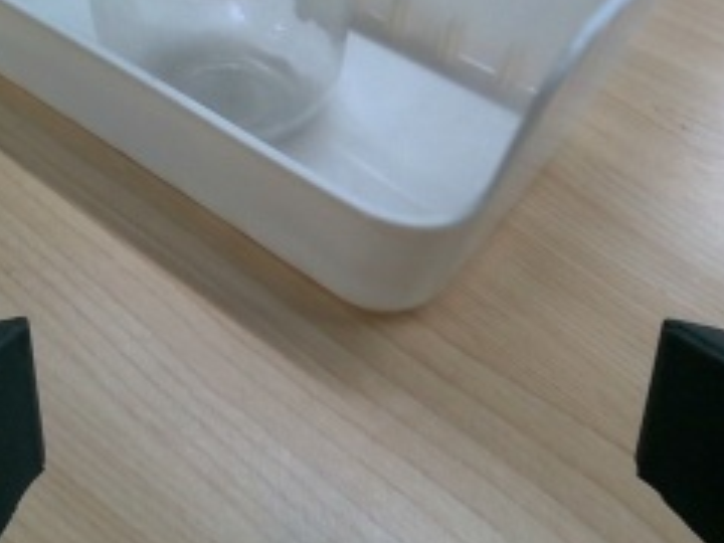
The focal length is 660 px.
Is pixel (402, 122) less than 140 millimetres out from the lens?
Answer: no
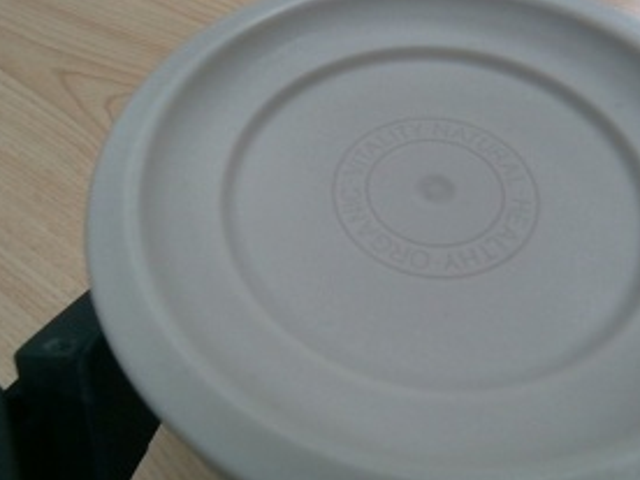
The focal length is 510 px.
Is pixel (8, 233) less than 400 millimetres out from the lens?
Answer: yes
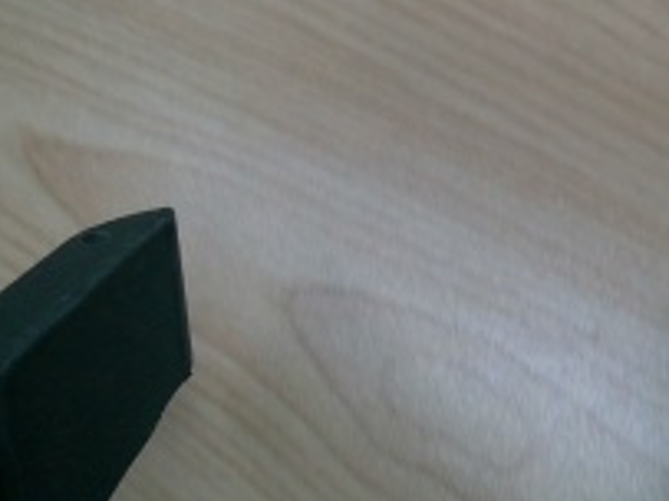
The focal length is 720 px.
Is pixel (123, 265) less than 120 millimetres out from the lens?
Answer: yes
